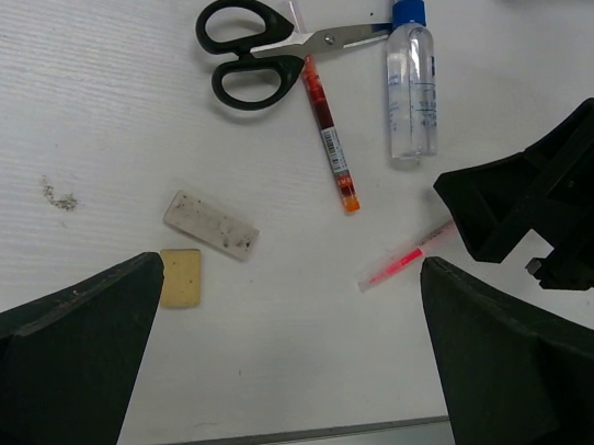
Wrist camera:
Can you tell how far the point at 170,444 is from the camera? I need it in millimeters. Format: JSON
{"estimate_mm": 259}

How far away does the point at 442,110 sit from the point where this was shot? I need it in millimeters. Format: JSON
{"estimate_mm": 324}

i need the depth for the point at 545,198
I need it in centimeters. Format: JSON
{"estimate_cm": 21.1}

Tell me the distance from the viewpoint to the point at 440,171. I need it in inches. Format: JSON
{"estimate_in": 12.8}

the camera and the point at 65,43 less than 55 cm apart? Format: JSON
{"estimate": true}

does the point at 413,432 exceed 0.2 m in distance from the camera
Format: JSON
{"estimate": true}

